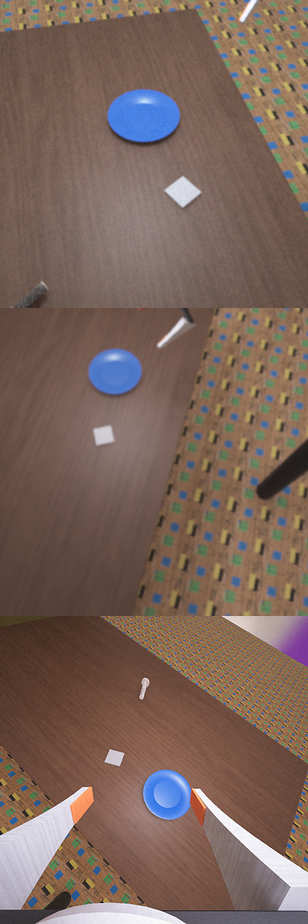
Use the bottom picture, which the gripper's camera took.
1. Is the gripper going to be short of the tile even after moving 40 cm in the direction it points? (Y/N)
N.
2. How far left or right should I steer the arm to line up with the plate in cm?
6.2 right
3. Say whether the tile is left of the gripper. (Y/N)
Y.
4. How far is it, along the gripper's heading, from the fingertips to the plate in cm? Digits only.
27.7
